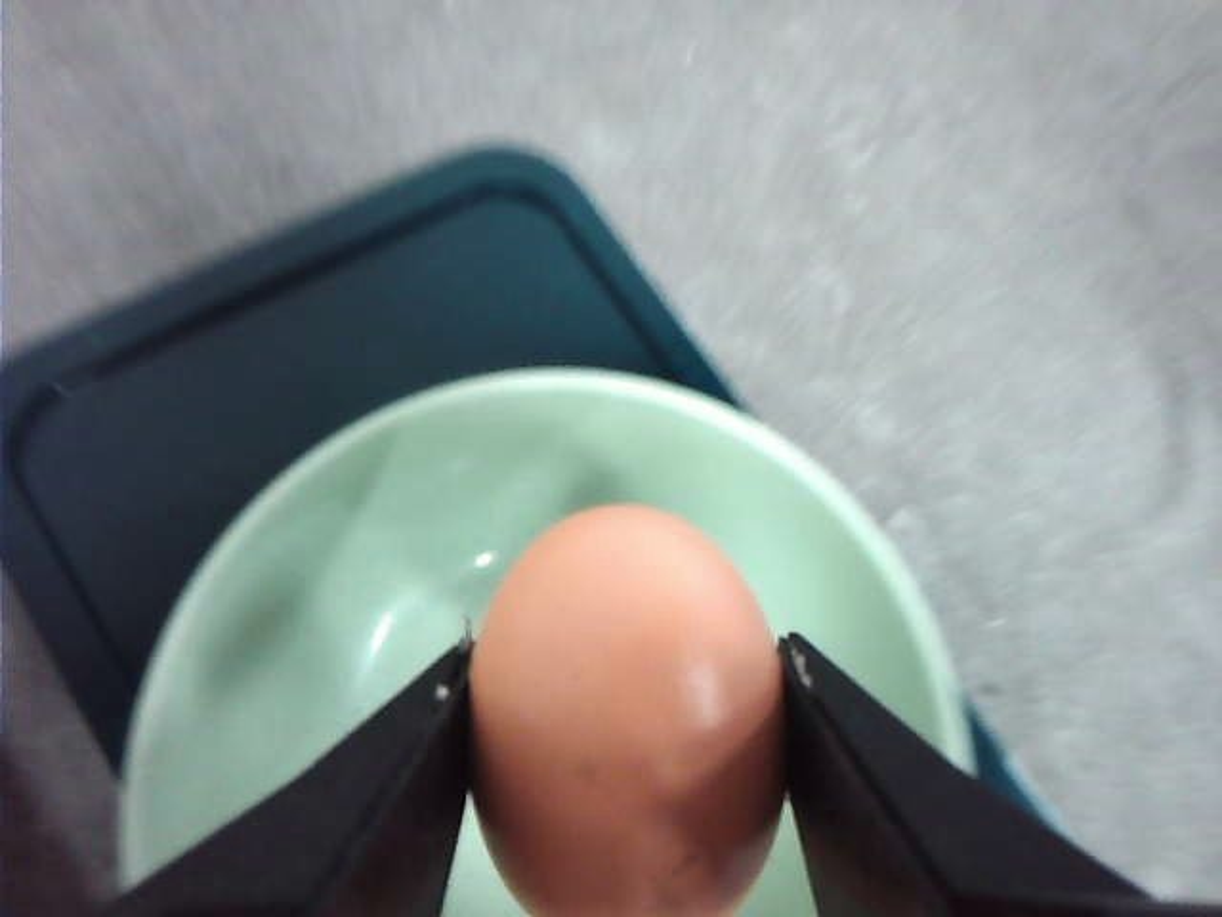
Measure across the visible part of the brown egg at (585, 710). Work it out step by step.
Physical size: about 3.8 cm
Endpoints: (472, 710), (781, 710)
Apparent size = 781 - 472 = 309 px
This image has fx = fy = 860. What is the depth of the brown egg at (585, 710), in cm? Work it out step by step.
Depth = focal length * physical size / apparent size = 860 * 3.8 / 309 = 10.6 cm
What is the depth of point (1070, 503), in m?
0.246
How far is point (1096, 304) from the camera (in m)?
0.270
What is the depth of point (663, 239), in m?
0.250
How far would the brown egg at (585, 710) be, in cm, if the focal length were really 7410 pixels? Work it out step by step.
Depth = focal length * physical size / apparent size = 7410 * 3.8 / 309 = 91.1 cm
